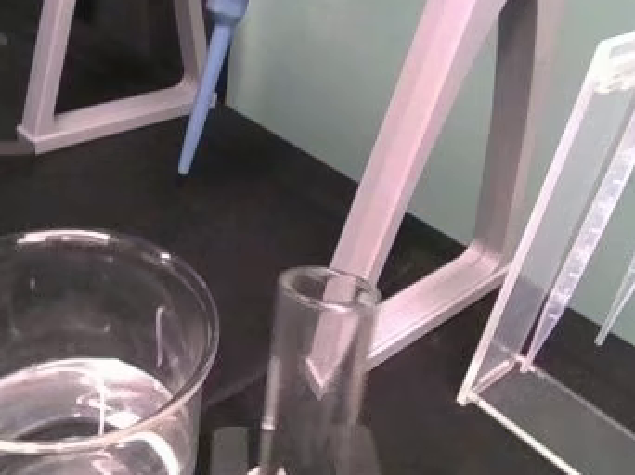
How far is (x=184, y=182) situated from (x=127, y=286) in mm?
259

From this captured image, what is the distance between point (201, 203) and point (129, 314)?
23.2 cm

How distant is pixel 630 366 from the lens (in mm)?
417

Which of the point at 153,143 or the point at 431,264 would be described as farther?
the point at 153,143

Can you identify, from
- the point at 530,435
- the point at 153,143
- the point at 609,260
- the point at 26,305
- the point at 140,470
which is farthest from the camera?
the point at 609,260

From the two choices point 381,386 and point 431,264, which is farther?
point 431,264

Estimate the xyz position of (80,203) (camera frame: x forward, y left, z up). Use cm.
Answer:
(46.5, 15.5, 2.2)

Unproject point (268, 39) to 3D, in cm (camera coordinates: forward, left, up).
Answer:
(97.2, 6.7, 26.5)

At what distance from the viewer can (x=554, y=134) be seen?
76.5cm

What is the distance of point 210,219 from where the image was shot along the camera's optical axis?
0.48m

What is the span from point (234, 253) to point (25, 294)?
0.21m

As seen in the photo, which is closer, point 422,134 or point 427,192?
point 422,134

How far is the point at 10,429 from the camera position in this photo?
26.4 cm

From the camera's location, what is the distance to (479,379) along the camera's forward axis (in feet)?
1.26

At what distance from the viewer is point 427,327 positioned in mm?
418

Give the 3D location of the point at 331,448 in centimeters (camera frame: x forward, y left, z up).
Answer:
(14.0, -0.2, -4.0)

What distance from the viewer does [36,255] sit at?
24.2 centimetres

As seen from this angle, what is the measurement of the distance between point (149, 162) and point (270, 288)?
153mm

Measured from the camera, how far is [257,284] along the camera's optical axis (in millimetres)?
433

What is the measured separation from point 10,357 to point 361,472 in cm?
16.7

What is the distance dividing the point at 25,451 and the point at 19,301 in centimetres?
8.2

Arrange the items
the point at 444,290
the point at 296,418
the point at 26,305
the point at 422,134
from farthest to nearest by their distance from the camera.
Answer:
the point at 444,290 > the point at 422,134 > the point at 26,305 > the point at 296,418

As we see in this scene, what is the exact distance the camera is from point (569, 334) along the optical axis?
434mm
